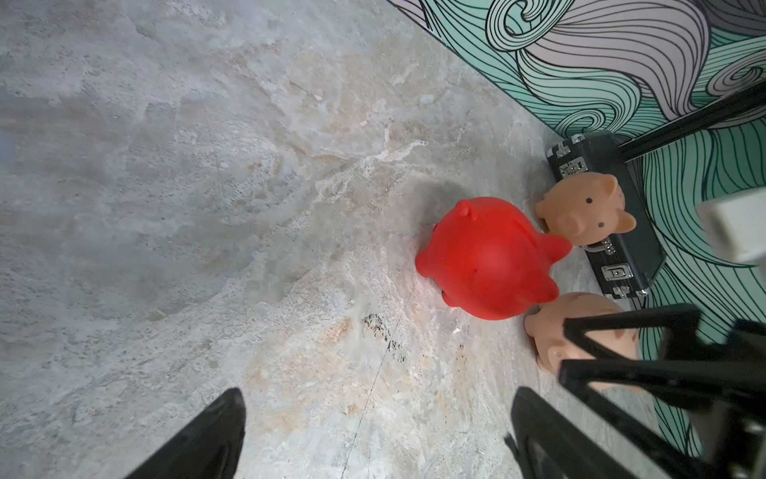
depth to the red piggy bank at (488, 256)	24 centimetres.
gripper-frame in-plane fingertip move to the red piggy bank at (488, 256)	Right by 10 centimetres, then down by 3 centimetres.
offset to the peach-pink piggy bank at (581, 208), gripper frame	Right by 30 centimetres, then down by 5 centimetres, then forward by 31 centimetres.
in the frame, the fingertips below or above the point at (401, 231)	Below.
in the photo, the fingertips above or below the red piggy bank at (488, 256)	Below.
